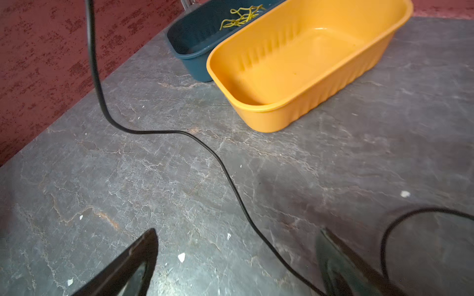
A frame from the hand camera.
Query: To reach the blue tub near 195,43, which way would the empty yellow tub near 307,64 need to slide across the image, right or left?
Result: left
Query: Based on this camera view, which vertical direction (up or down) moves the gripper away from the empty yellow tub near 307,64?
Result: down
Query: Is it true that advancing the gripper 19 inches would make its fingertips undershoot the empty yellow tub near 307,64? Answer yes or no.
Result: no
